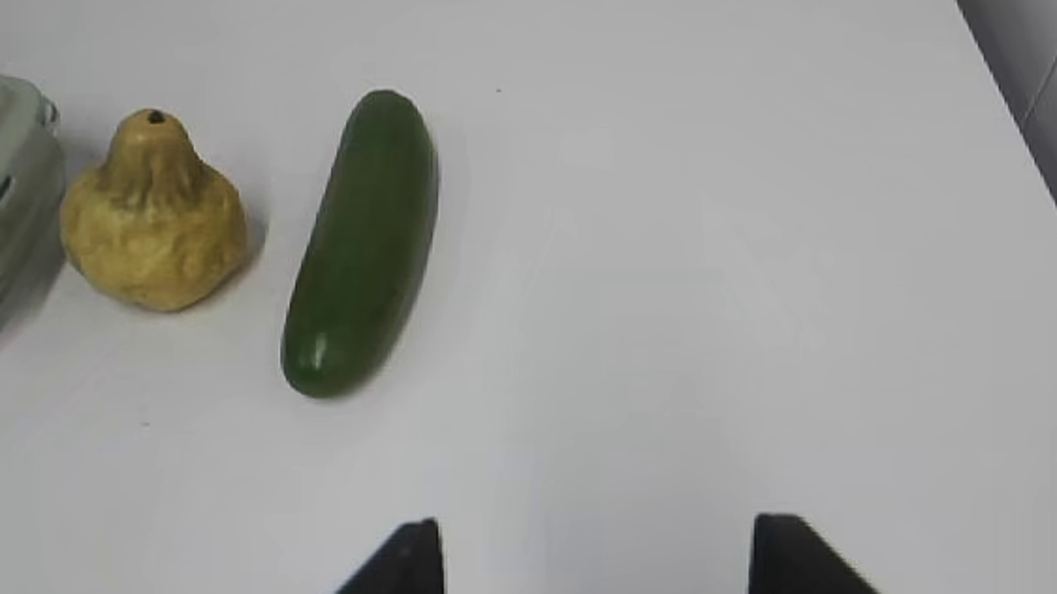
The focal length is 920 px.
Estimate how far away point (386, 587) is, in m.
0.097
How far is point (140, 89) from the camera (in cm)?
51.8
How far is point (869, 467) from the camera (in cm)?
38.7
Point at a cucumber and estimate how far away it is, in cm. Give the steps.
Location: (362, 235)
Edge pixels: (312, 231), (424, 266)
Apparent span = √((424 − 312)² + (266 − 231)²) = 117 px
Actual span ≈ 5.1 cm
Depth = focal length × actual span / apparent span = 920 × 5.1 / 117 = 40.1 cm
